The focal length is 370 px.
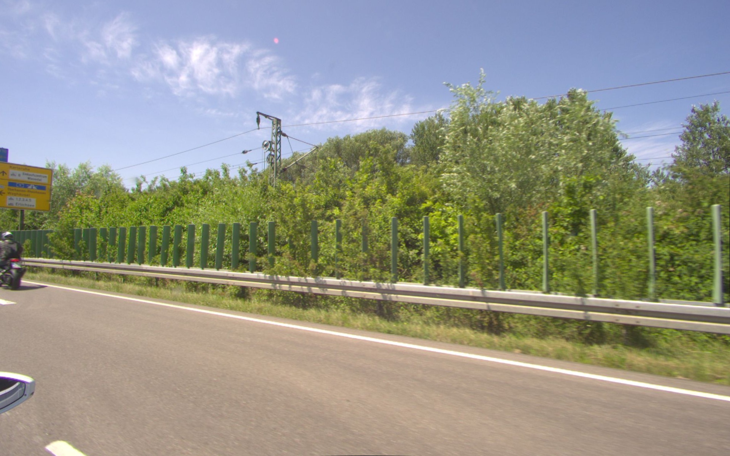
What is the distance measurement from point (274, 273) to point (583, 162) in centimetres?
743

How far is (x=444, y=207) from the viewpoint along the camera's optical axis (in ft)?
33.9

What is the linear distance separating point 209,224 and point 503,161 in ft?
30.9

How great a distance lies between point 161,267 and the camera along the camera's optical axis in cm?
1078

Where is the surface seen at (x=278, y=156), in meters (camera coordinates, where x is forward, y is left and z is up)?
(22.08, 5.14, 4.46)

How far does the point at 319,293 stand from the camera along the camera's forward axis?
767 centimetres

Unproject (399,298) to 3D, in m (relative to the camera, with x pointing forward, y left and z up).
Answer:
(6.65, -0.60, -1.09)

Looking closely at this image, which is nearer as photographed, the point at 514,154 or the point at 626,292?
the point at 626,292

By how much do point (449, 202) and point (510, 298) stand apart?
5.15 metres

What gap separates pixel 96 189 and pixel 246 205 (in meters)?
17.4

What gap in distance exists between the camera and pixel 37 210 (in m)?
24.7

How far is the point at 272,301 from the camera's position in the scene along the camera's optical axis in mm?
8924

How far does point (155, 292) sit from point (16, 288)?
4.90 metres

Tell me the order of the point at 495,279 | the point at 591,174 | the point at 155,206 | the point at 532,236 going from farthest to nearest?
the point at 155,206
the point at 532,236
the point at 591,174
the point at 495,279

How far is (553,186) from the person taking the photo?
30.7 ft

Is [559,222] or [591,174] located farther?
[559,222]

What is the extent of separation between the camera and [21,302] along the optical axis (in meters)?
8.84

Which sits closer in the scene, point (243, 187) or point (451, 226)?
point (451, 226)

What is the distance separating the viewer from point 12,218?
25.9m

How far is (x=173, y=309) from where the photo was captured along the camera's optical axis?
26.7 feet

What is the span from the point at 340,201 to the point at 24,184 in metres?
21.8

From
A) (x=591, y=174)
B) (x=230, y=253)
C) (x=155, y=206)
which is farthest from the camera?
(x=155, y=206)

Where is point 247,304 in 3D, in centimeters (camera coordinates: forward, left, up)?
(841, 266, -150)
